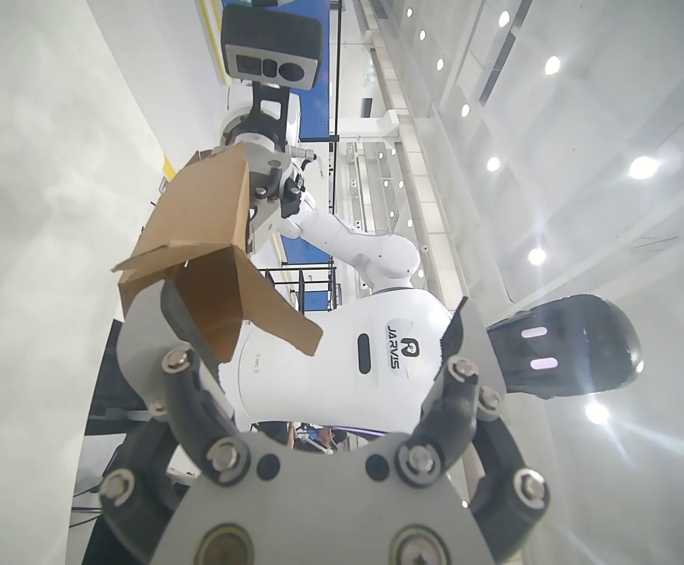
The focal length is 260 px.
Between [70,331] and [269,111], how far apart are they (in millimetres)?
413

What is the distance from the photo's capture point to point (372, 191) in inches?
235.91

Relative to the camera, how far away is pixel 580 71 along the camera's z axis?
8.647ft

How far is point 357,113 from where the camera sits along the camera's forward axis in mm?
5763

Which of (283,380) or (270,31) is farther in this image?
(283,380)

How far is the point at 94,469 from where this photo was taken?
24.78 inches

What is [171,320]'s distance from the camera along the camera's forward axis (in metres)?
0.09

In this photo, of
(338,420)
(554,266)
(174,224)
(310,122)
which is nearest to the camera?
(174,224)

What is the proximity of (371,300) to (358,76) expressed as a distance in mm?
6942

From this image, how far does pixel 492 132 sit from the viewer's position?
3.93 metres

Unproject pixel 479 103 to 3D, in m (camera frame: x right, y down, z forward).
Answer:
(2.551, -3.066, 4.079)

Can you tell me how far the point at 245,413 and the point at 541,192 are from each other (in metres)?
4.53

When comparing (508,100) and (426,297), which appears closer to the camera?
(426,297)

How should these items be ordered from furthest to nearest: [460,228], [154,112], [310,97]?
[460,228] > [310,97] > [154,112]

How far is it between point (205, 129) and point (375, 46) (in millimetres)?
5888

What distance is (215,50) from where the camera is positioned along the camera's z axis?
2.23m

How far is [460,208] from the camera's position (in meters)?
4.71

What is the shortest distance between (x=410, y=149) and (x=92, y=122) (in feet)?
19.96

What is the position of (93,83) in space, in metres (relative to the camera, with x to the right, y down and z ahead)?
(-0.386, -0.337, 0.381)

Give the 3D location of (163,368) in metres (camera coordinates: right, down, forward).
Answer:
(-0.051, 0.025, 0.077)

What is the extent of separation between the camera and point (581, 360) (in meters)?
0.36

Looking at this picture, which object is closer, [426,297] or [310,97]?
[426,297]

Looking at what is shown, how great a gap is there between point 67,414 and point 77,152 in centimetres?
39.0
